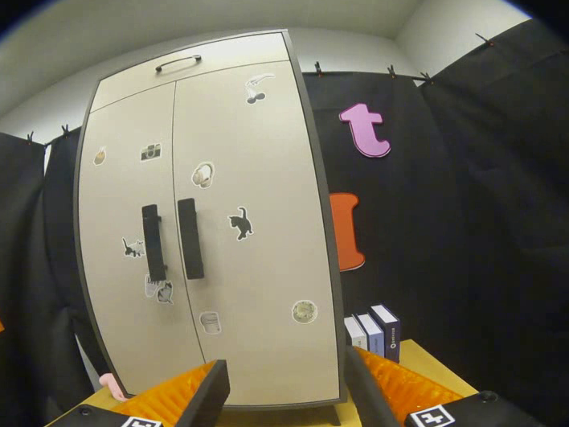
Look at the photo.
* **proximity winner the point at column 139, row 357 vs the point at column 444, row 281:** point at column 139, row 357
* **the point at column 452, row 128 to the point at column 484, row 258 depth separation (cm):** 13.9
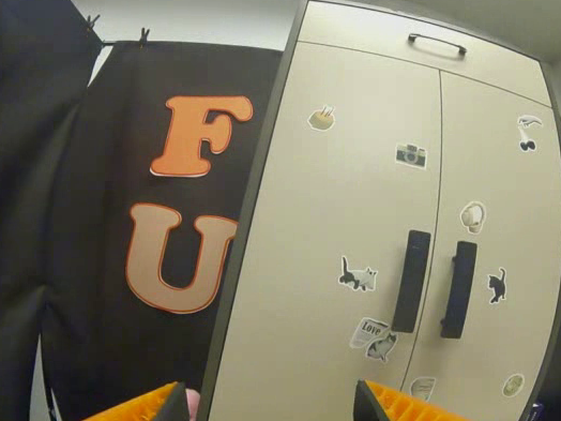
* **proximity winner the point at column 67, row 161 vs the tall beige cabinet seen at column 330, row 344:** tall beige cabinet seen at column 330, row 344
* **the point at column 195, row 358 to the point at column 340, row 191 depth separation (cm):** 43.7
